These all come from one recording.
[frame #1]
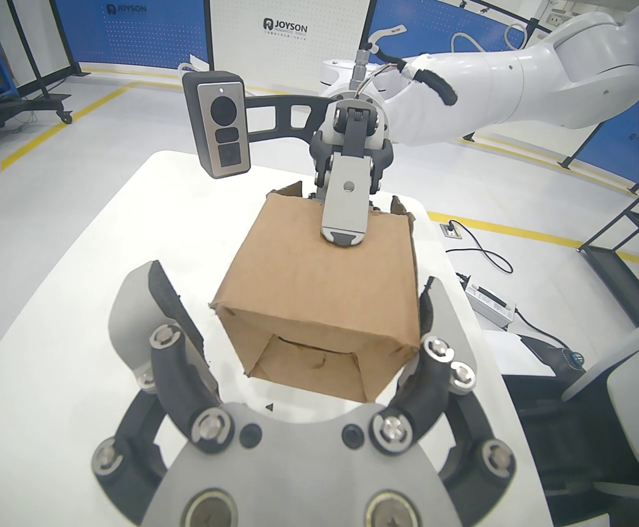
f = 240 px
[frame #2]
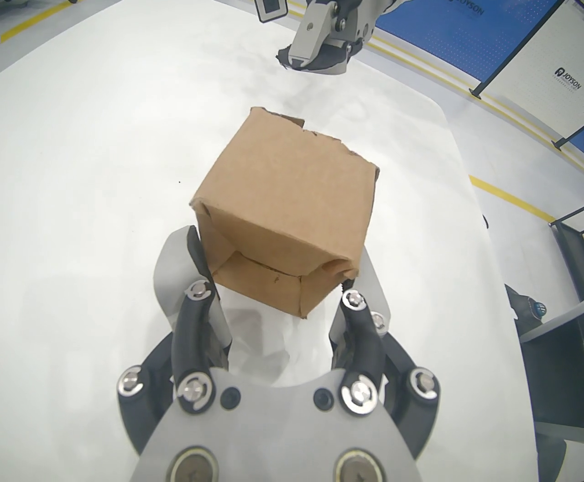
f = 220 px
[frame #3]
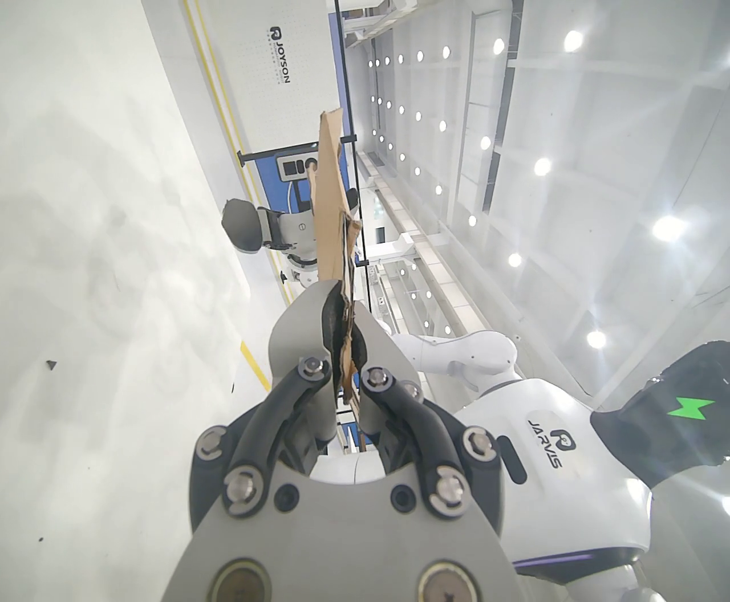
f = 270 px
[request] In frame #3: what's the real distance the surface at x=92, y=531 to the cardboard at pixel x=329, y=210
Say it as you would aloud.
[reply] Thirty centimetres.
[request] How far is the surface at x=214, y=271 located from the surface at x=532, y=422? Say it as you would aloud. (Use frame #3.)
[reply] Sixty centimetres.
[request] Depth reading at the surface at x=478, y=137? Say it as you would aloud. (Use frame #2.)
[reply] One hundred eighty-three centimetres.
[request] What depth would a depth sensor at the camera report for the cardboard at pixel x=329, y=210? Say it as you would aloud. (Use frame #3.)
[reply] Thirteen centimetres.
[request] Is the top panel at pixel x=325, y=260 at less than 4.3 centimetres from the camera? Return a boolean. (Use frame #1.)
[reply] False
